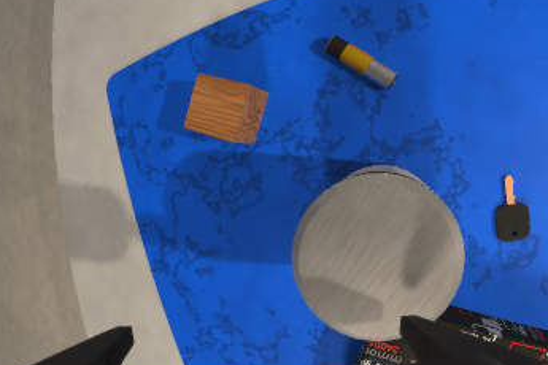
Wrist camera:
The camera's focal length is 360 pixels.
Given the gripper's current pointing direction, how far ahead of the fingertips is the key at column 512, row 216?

82 mm more.

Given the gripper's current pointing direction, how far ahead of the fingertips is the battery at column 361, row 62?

105 mm more.

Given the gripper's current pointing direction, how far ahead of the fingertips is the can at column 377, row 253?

14 mm more.

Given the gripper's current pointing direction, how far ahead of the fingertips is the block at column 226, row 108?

112 mm more.

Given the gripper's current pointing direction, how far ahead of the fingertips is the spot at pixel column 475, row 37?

90 mm more.

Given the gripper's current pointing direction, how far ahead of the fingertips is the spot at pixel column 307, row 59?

132 mm more.

